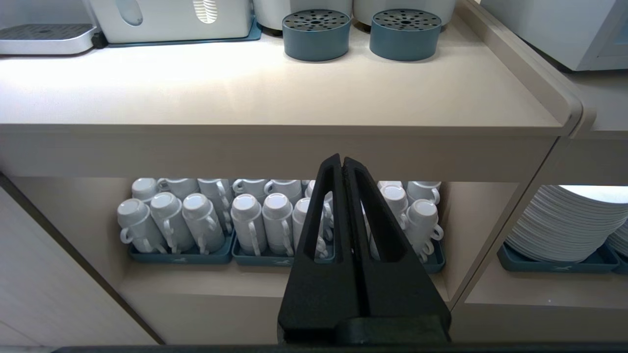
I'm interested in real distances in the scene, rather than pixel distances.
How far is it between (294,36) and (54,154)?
1.341 ft

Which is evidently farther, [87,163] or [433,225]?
[433,225]

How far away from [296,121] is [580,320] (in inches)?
34.95

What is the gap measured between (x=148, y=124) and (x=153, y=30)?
1.011 feet

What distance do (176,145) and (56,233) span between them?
38.4 cm

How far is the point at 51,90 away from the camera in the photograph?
496 millimetres

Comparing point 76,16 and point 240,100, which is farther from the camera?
point 76,16

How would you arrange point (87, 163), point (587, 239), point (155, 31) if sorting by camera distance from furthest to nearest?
point (587, 239)
point (155, 31)
point (87, 163)

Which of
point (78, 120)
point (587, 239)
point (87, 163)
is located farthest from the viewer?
point (587, 239)

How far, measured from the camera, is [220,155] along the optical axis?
448 mm

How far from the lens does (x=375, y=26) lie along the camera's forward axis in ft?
1.805

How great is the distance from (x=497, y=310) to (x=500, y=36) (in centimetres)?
62.6

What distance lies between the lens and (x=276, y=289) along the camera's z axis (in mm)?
790

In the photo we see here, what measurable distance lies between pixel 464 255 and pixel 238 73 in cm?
57.9

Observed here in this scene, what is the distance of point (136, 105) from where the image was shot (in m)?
0.456

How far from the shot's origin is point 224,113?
1.424ft

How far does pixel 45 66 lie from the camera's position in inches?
22.39

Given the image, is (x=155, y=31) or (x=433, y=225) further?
(x=433, y=225)

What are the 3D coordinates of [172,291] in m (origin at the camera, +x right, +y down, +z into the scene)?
(-0.355, 0.279, 0.795)

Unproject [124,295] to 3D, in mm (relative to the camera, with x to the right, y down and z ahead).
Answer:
(-483, 294, 807)

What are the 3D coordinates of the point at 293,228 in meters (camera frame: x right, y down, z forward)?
(-0.050, 0.117, 0.766)

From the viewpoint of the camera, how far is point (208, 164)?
18.18 inches

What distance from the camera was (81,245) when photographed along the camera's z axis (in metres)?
0.674
